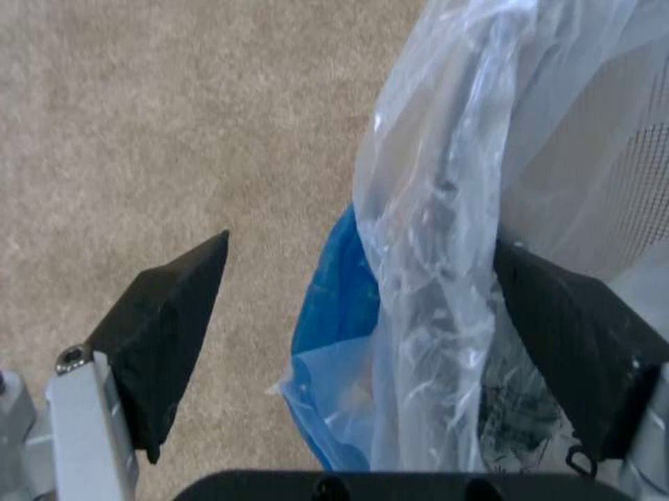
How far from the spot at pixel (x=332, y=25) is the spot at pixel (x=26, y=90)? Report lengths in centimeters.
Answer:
35.5 centimeters
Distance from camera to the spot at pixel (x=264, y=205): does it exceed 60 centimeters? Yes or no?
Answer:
No
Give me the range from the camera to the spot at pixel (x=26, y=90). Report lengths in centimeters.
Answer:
38.5 centimeters
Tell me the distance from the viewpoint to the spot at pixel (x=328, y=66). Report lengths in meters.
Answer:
0.392 meters
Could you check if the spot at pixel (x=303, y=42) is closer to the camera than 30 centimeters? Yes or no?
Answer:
No
